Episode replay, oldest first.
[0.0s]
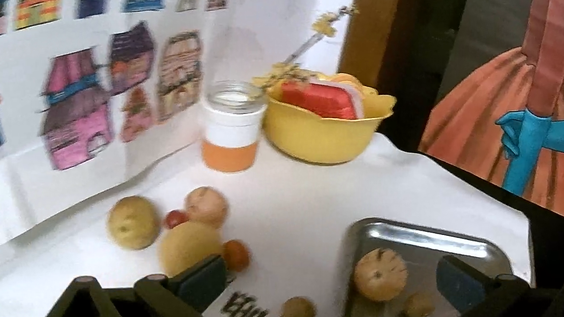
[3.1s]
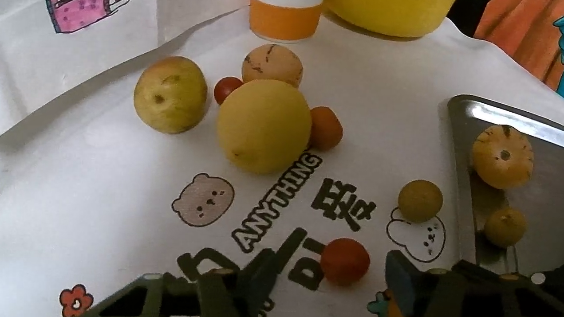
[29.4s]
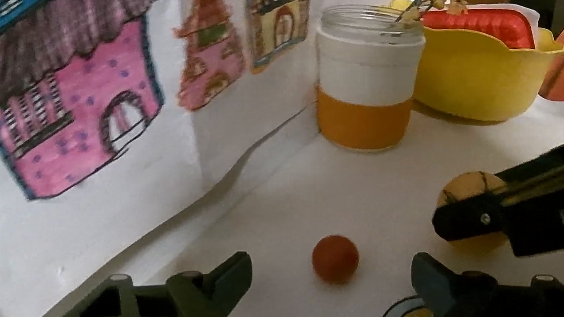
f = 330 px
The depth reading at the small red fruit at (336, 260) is 16.0 centimetres.
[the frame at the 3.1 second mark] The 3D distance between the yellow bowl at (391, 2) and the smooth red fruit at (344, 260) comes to 29.9 centimetres.
